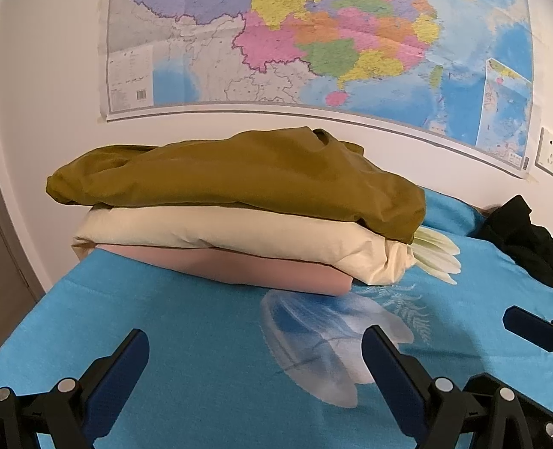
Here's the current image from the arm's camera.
### Which one is more in the foreground, the spot at <273, 227> or the spot at <121, 387>?
[A] the spot at <273, 227>
[B] the spot at <121, 387>
[B]

### Which one is more in the foreground, the spot at <322, 87> or the spot at <283, 305>?
[A] the spot at <322, 87>
[B] the spot at <283, 305>
[B]

### Which one is more in the foreground, the spot at <445, 214> or the spot at <85, 229>?
[A] the spot at <445, 214>
[B] the spot at <85, 229>
[B]

### the camera and the spot at <287, 258> more than 50 cm apart?
[A] No
[B] Yes
[A]

### Taking depth into account, what's the distance between the spot at <85, 229> and the spot at <445, 214>?
[A] 54.1 cm
[B] 26.9 cm
[A]

### What is the direct line distance between the spot at <121, 387> and the spot at <287, 258>?
[A] 34.8 cm
[B] 70.5 cm
[C] 17.2 cm
[D] 143.0 cm
[C]

